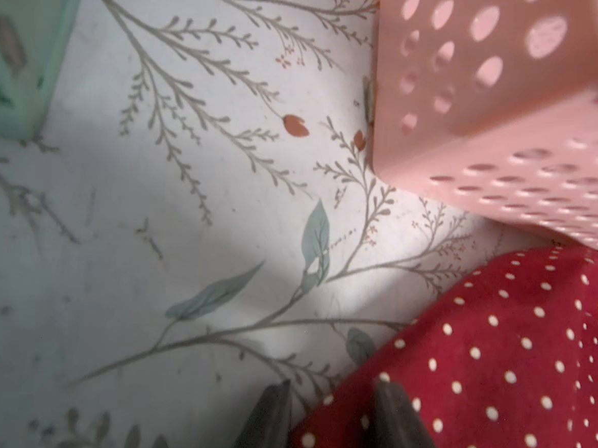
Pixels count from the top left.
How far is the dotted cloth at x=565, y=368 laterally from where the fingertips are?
That's 0.078 m right.
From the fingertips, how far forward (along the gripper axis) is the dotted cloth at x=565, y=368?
0.015 m in the pointing direction.
